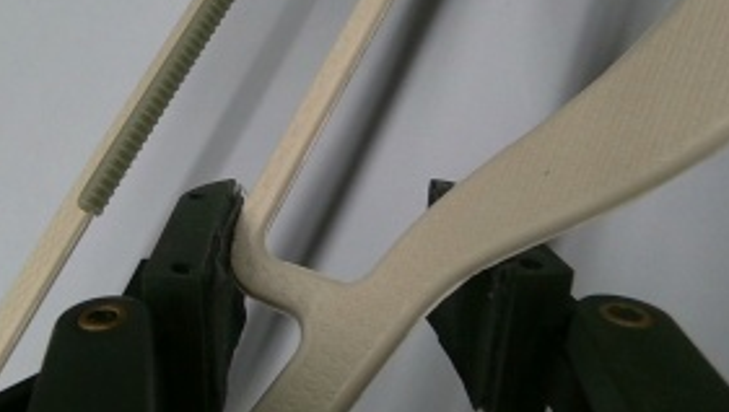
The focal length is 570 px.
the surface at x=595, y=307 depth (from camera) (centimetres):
7.9
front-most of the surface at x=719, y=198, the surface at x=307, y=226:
surface at x=719, y=198
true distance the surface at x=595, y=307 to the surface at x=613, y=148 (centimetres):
2.1
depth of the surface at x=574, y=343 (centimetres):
7.6
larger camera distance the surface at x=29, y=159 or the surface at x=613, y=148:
surface at x=29, y=159
